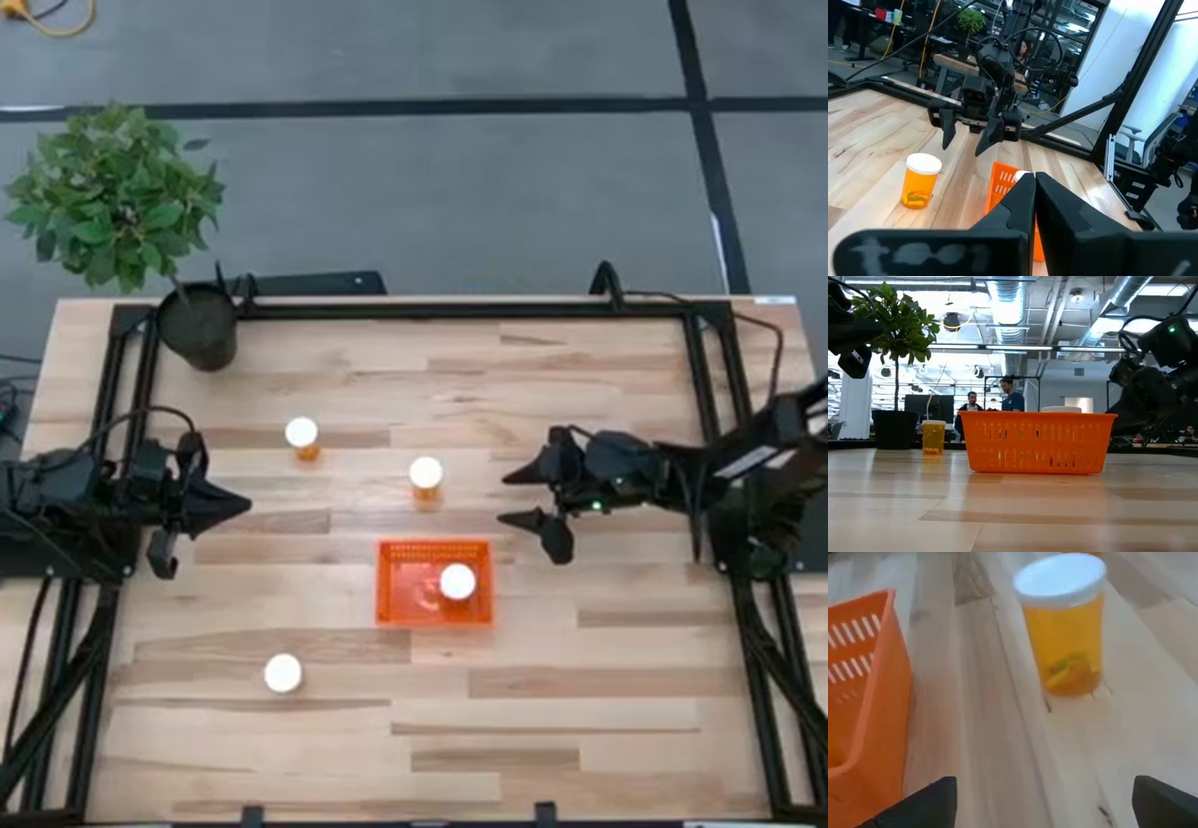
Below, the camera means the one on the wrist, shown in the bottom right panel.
Along the tool's pointing axis, how far past the tip is the basket at (835,697)?
[A] 1.7 in
[B] 1.0 in
[C] 3.2 in
[D] 5.7 in
=> D
Before grasping the basket at (835,697), should you move the gripper right?
[A] Yes
[B] No
=> B
